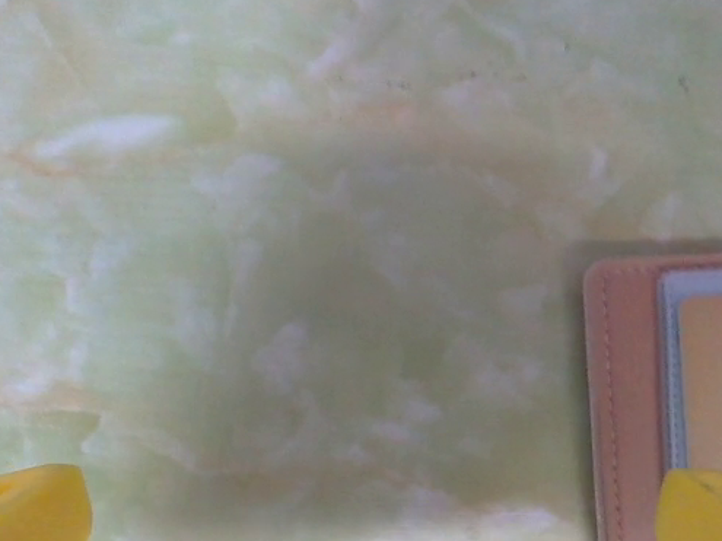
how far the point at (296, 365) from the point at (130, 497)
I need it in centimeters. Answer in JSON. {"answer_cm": 4.6}
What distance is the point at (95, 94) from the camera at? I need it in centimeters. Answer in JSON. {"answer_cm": 12.8}
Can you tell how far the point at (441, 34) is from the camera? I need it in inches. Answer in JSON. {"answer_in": 5.2}
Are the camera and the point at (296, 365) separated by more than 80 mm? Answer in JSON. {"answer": true}
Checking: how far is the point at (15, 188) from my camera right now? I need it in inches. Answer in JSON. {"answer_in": 5.0}
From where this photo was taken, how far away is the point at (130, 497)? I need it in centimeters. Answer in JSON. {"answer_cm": 12.3}
